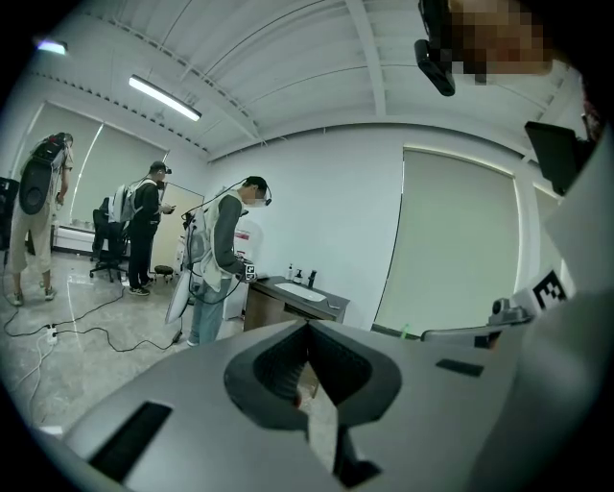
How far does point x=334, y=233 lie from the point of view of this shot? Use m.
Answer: It's roughly 1.45 metres from the lens.
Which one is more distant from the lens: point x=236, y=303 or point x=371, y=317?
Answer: Point x=236, y=303.
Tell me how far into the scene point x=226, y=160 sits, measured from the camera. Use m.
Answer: About 2.72 metres from the camera.
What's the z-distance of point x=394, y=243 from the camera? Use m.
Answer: Somewhere near 1.23 metres.
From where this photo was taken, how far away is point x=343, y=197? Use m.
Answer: Looks like 1.45 metres.
